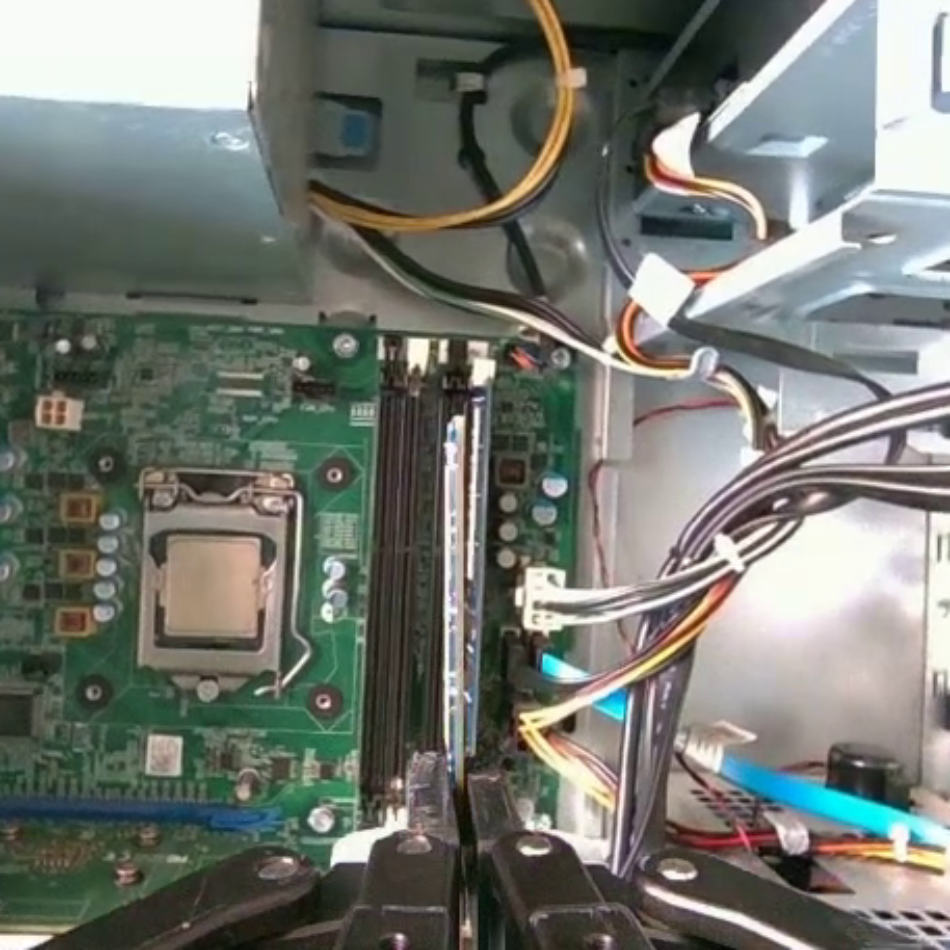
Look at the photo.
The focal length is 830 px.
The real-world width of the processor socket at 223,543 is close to 4.8 cm.
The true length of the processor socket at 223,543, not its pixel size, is 6.8 cm.
